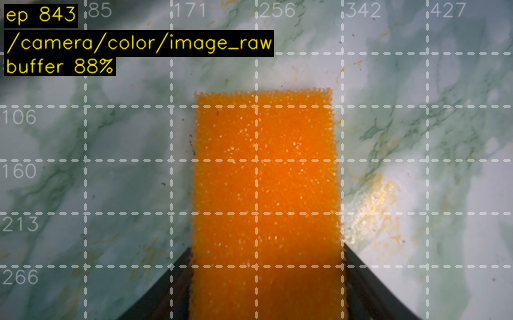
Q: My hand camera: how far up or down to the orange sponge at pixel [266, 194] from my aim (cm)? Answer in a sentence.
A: In the eye-in-hand camera, the up/down gap between the gripper's aim and the orange sponge at pixel [266, 194] is 3.4 centimetres up.
